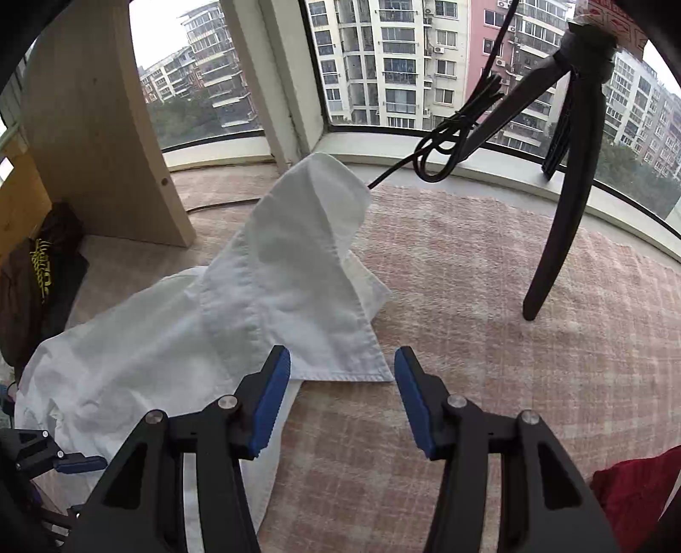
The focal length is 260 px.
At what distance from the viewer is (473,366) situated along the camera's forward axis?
142 mm

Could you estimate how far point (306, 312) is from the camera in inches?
5.74

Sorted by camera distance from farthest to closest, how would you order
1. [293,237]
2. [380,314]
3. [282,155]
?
[282,155], [380,314], [293,237]

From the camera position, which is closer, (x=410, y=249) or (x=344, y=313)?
(x=344, y=313)

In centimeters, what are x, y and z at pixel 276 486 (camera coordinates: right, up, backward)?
(-3.9, -12.3, -12.1)

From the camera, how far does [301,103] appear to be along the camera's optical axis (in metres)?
0.217

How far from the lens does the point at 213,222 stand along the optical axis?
0.782 ft

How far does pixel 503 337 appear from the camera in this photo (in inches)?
5.80

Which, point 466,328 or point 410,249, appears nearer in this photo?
point 466,328

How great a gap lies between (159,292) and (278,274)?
10.1 cm

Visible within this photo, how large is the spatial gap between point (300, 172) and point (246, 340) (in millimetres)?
98

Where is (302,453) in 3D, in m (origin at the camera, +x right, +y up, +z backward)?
(-0.023, -0.100, -0.131)

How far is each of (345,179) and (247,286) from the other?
0.277 feet

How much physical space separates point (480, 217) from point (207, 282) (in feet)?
0.704

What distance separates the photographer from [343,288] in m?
0.146

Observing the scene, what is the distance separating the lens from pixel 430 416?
0.226 feet

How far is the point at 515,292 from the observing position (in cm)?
16.0
